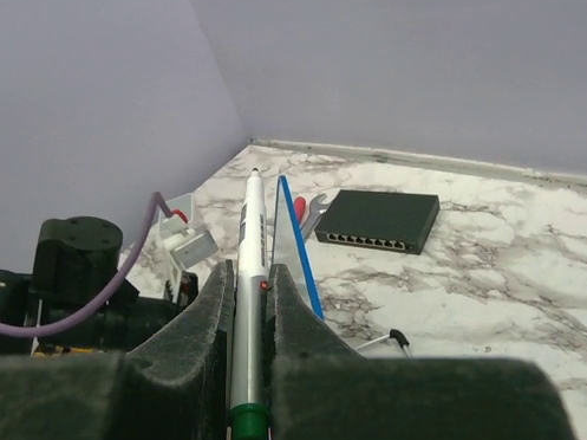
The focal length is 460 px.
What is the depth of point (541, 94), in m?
0.61
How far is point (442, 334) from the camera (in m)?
0.52
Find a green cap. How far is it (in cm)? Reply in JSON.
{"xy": [248, 416], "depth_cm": 8.9}
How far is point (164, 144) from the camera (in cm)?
94.6
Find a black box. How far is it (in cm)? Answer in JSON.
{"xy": [383, 221], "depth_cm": 66.0}
